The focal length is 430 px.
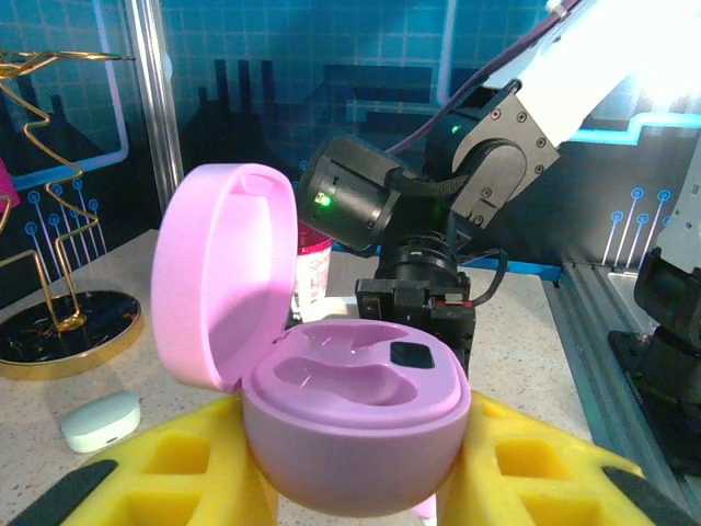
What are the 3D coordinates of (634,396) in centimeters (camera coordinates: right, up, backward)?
(28.3, -13.3, -42.0)

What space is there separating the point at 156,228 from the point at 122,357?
0.418m

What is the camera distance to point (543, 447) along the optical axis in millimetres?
65

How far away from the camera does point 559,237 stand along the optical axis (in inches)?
27.42

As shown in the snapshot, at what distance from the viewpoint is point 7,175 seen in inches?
18.54

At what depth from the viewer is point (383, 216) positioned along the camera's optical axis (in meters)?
0.285

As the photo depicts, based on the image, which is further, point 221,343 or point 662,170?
point 662,170

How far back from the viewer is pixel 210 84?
2.416ft

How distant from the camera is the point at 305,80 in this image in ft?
2.284

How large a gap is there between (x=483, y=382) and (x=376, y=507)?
0.412 meters

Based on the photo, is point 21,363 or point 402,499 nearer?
point 402,499

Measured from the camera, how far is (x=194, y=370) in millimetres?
70

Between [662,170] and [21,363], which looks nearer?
[21,363]

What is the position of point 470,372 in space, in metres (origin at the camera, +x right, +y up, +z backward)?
(0.129, -0.117, -0.456)

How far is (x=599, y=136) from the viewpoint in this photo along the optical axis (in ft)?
2.042

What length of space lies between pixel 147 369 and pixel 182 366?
0.437 metres

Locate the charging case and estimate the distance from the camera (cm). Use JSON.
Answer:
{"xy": [356, 406], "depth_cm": 6.0}

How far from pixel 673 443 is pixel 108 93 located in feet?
2.789
